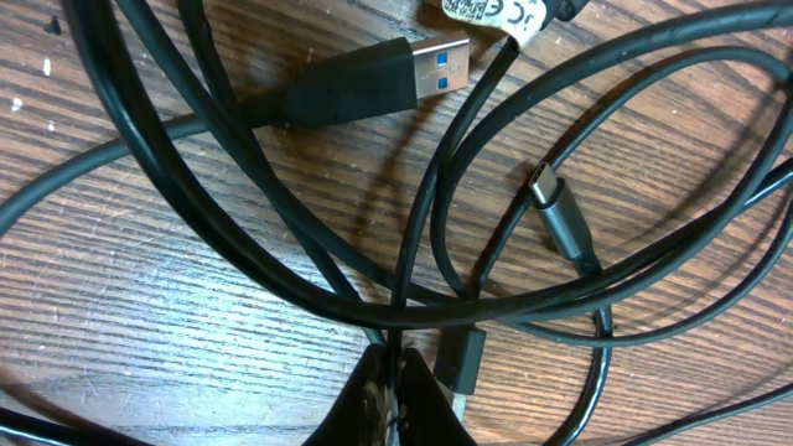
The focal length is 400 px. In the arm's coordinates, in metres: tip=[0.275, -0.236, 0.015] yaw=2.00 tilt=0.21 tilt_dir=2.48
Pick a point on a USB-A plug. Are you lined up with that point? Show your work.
USB-A plug: pixel (371, 76)
Spot straight below the gripper: (378, 308)
Gap right in the image ≈ -0.003 m
Gap up in the image ≈ 0.064 m
Image right, in the arm's axes = (cos(yaw), sin(yaw)) = (cos(2.00), sin(2.00)) = (-0.416, 0.909)
Image up, in the arm's axes = (-sin(yaw), cos(yaw)) = (-0.909, -0.416)
Move = gap right * image right + gap up * image up = -0.003 * (-0.416, 0.909) + 0.064 * (-0.909, -0.416) = (-0.057, -0.029) m
Goal = tip + move = (0.275, -0.236) + (-0.057, -0.029) = (0.218, -0.265) m
Length of the move = sqrt((-0.057)^2 + (-0.029)^2) = 0.064 m
Lined up (within 0.02 m)? 0.064 >= 0.02, so no
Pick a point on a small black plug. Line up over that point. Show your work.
Small black plug: pixel (461, 357)
Spot straight below the gripper: (378, 308)
Gap right in the image ≈ 0.022 m
Gap up in the image ≈ -0.009 m
Image right, in the arm's axes = (cos(yaw), sin(yaw)) = (cos(2.00), sin(2.00)) = (-0.416, 0.909)
Image up, in the arm's axes = (-sin(yaw), cos(yaw)) = (-0.909, -0.416)
Move = gap right * image right + gap up * image up = 0.022 * (-0.416, 0.909) + (-0.009) * (-0.909, -0.416) = (-0.001, 0.024) m
Goal = tip + move = (0.275, -0.236) + (-0.001, 0.024) = (0.274, -0.212) m
Length of the move = sqrt((-0.001)^2 + 0.024^2) = 0.024 m
Lined up to begin with (within 0.02 m)? 0.024 >= 0.02, so no
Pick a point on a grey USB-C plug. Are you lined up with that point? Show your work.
Grey USB-C plug: pixel (560, 213)
Spot straight below the gripper: (378, 308)
Gap right in the image ≈ 0.046 m
Gap up in the image ≈ 0.032 m
Image right, in the arm's axes = (cos(yaw), sin(yaw)) = (cos(2.00), sin(2.00)) = (-0.416, 0.909)
Image up, in the arm's axes = (-sin(yaw), cos(yaw)) = (-0.909, -0.416)
Move = gap right * image right + gap up * image up = 0.046 * (-0.416, 0.909) + 0.032 * (-0.909, -0.416) = (-0.048, 0.029) m
Goal = tip + move = (0.275, -0.236) + (-0.048, 0.029) = (0.227, -0.207) m
Length of the move = sqrt((-0.048)^2 + 0.029^2) = 0.056 m
Lined up (within 0.02 m)? 0.056 >= 0.02, so no
